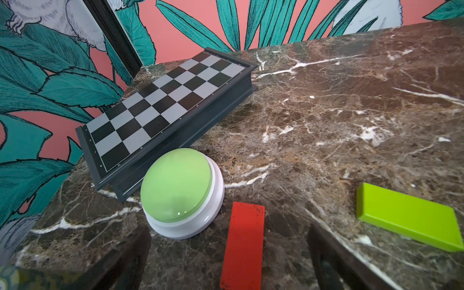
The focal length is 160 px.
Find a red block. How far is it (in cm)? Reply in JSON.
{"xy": [240, 276], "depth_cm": 12.1}
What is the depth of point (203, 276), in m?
0.137
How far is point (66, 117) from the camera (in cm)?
27.8
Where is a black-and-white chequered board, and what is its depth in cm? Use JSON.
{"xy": [121, 130], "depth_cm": 21.1}
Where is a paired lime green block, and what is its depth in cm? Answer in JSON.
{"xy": [413, 219], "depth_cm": 12.4}
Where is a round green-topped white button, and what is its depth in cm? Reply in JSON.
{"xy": [176, 184], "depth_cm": 15.6}
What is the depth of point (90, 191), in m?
0.210
